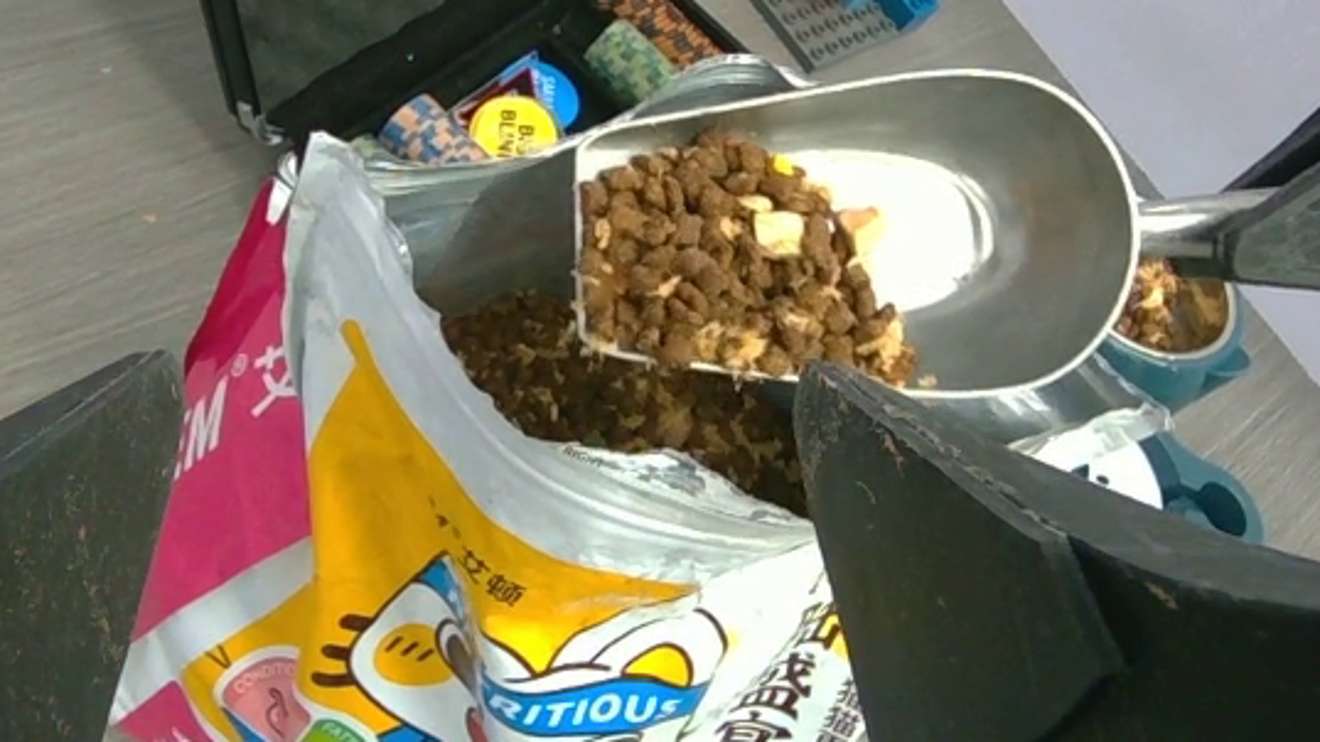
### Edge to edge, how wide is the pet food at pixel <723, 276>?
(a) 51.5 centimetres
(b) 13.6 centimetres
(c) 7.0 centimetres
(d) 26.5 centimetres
c

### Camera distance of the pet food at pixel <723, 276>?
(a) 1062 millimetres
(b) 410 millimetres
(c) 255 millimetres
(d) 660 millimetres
c

